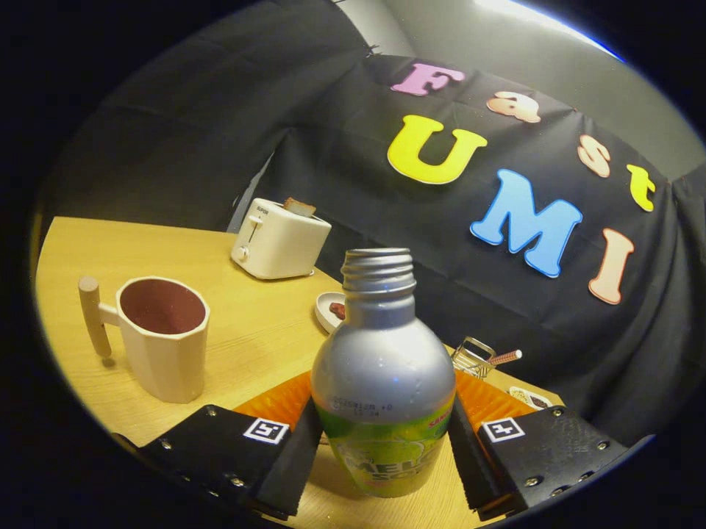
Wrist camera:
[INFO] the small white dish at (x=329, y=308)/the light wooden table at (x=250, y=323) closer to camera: light wooden table
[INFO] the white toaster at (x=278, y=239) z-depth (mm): 447
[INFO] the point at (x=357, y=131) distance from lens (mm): 762
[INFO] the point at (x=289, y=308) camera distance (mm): 381
